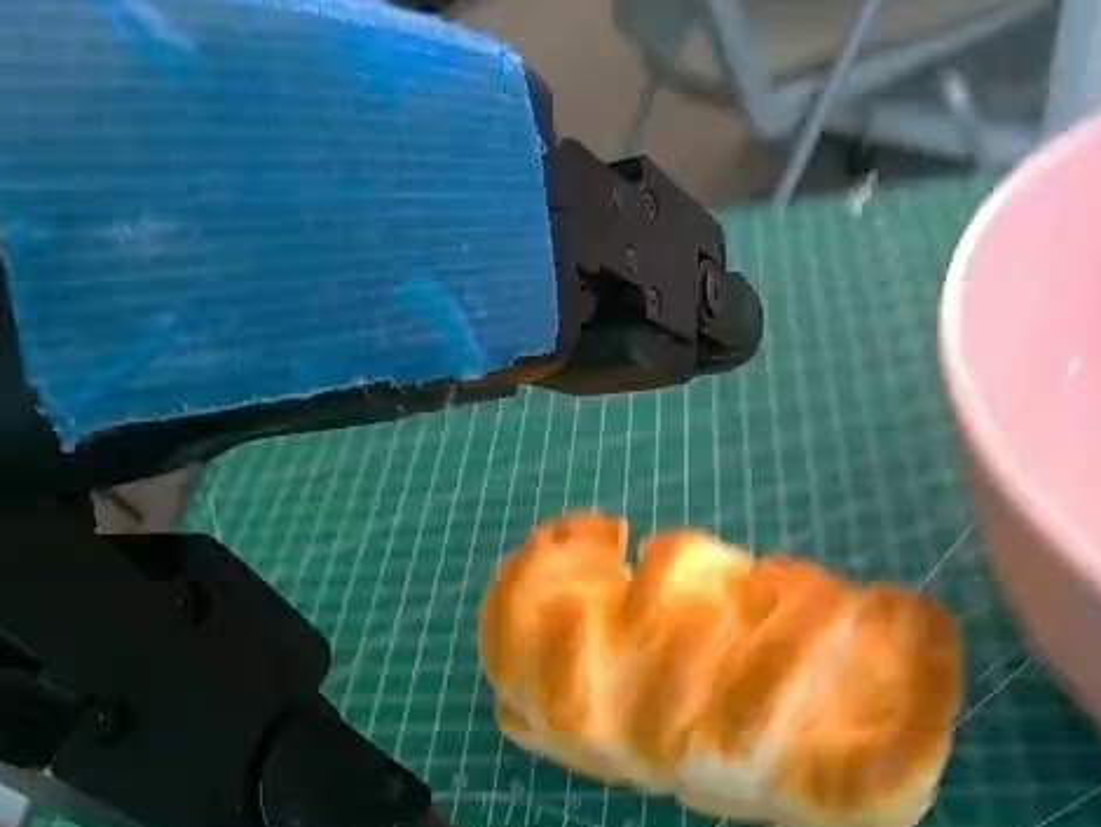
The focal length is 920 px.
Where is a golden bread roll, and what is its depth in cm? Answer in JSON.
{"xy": [783, 694], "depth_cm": 18.9}
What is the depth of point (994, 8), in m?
1.045
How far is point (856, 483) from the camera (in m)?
0.274
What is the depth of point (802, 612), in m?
0.200
